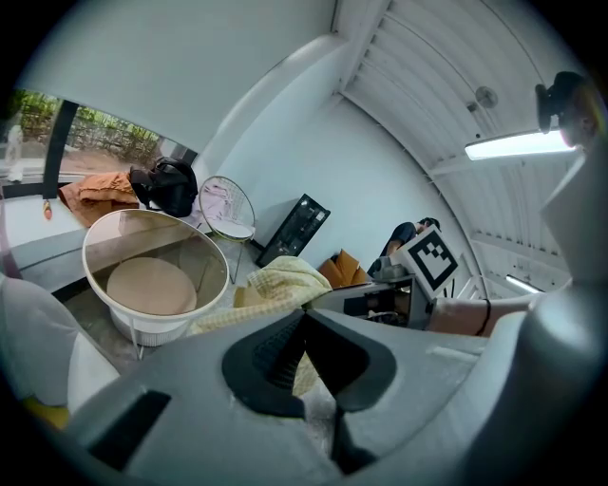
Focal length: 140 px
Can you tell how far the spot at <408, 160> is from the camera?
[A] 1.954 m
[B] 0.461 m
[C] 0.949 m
A
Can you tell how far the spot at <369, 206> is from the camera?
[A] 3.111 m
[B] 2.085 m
B
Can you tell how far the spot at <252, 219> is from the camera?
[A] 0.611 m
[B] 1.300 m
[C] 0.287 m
B
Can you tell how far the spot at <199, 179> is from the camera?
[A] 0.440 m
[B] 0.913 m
B
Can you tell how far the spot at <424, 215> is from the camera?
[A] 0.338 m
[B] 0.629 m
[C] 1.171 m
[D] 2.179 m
D
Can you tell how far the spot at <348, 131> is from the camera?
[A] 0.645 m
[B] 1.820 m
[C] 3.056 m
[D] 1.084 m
B
